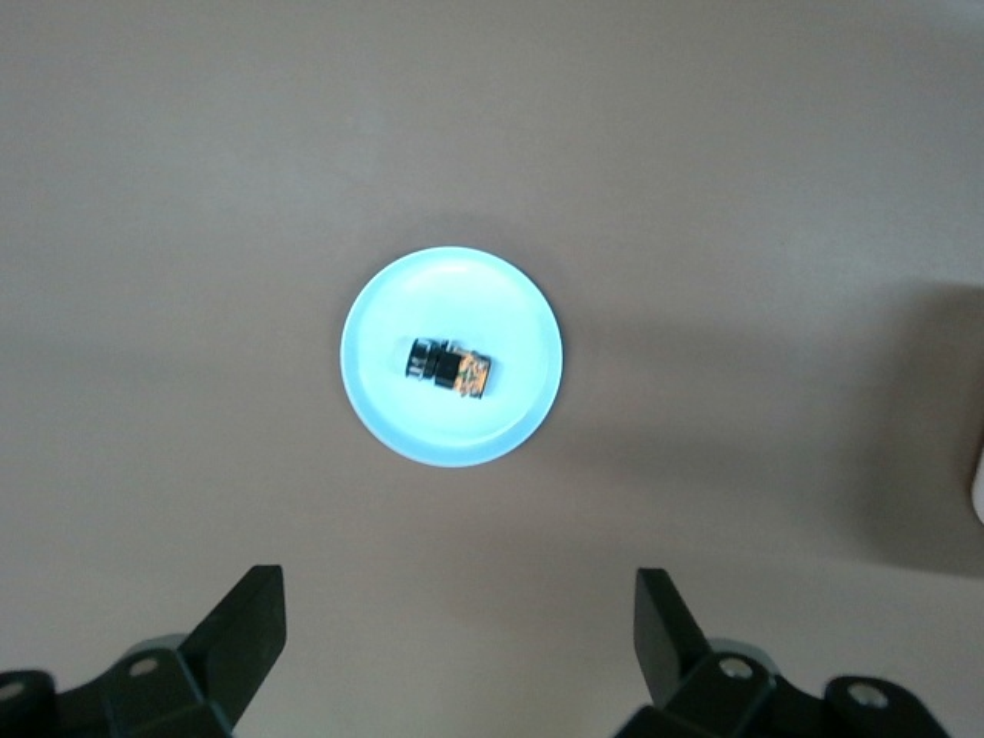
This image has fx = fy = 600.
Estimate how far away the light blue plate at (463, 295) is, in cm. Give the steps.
True size ≈ 18.6 cm
Opposite edges: (373, 278), (529, 435)
Apparent size = √((529 - 373)² + (435 - 278)²) = 221 px
Distance from the camera = focal length × true size / apparent size = 600 × 18.6 / 221 = 50.5 cm
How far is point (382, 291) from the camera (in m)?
0.500
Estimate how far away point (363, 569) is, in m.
0.558
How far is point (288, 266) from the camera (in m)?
0.507
